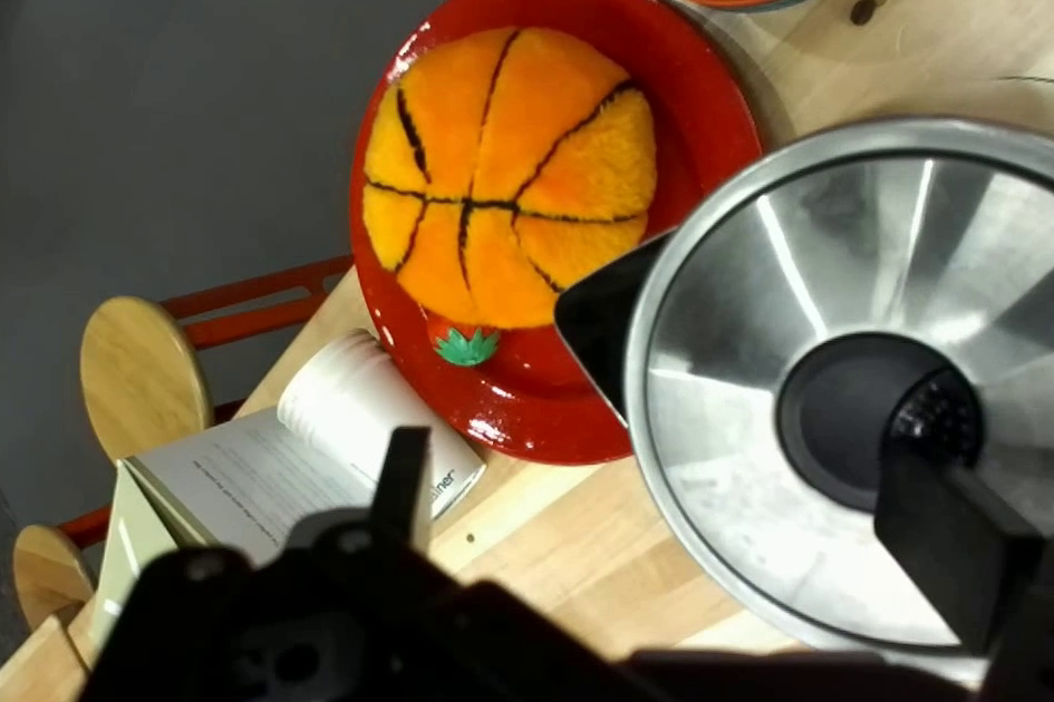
In the wrist camera's frame, what's the left/right, up/down and forward/back translation from the round lid @ (881, 264) to the white paper cup @ (351, 398)?
Left by 0.169m, down by 0.037m, forward by 0.317m

Someone wants to drag the red plate @ (520, 401) to the round lid. Do they drag it right or left in the picture?
Right

Going by the image alone, is the white paper cup on the right or the left of the orange plush ball?
Left

does moving the round lid to the red plate @ (520, 401) mean bringing it closer to the camera or farther from the camera?
Farther

to bring the round lid to the orange plush ball, closer to camera or farther from camera?
Farther

The red plate @ (520, 401) won't move. To reach it, does the orange plush ball go up or down in the image?
Down

